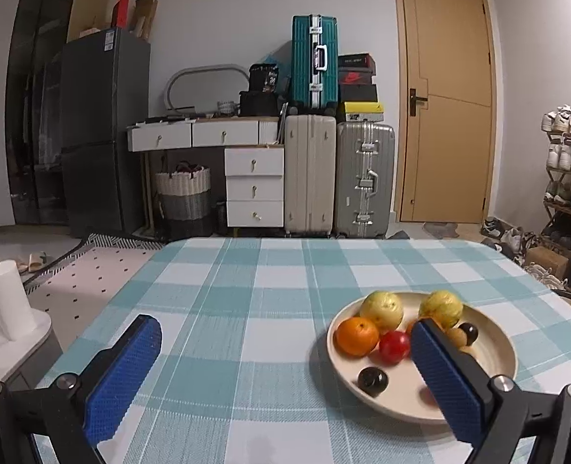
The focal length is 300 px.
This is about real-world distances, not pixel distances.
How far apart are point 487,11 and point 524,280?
9.141 feet

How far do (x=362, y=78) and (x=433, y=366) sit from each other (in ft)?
6.292

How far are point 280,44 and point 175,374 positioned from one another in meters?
2.199

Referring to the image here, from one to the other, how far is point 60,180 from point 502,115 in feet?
11.956

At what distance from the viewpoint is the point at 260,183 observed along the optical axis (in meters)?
1.720

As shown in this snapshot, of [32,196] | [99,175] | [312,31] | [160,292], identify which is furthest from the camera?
[32,196]

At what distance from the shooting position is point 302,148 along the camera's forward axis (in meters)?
1.640

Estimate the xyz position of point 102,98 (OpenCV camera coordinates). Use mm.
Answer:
(-1149, -838, 1493)

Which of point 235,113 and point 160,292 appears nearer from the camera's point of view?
point 160,292

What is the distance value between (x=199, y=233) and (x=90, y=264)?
2.320 feet

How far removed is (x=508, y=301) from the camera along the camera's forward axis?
346mm

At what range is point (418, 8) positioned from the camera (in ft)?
5.683

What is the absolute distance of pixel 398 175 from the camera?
2174 millimetres

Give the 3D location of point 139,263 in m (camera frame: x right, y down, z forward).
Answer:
(-0.795, 0.171, 1.491)

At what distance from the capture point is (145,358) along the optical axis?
92 mm

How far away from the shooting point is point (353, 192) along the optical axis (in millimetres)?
1697

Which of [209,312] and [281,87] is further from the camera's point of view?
[281,87]

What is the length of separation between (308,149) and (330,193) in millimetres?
287

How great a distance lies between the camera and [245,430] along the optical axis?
191 millimetres

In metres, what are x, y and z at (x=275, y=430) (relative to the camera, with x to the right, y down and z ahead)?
(-0.008, 0.151, 0.192)

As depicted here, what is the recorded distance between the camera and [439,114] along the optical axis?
6.602 ft

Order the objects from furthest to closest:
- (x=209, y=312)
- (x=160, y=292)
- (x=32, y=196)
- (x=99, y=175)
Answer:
(x=32, y=196)
(x=99, y=175)
(x=160, y=292)
(x=209, y=312)

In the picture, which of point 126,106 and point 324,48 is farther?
point 126,106
